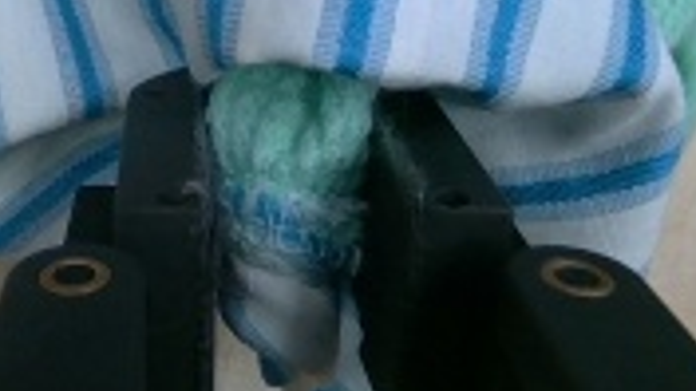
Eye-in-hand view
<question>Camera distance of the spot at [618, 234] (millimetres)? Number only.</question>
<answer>107</answer>
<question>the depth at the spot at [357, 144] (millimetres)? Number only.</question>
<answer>92</answer>
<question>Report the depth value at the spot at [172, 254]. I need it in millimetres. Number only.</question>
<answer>76</answer>
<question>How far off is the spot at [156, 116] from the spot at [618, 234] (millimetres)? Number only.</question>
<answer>55</answer>
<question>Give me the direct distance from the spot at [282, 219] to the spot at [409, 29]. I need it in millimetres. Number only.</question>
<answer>24</answer>
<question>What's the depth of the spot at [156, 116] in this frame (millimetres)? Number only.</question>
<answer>89</answer>
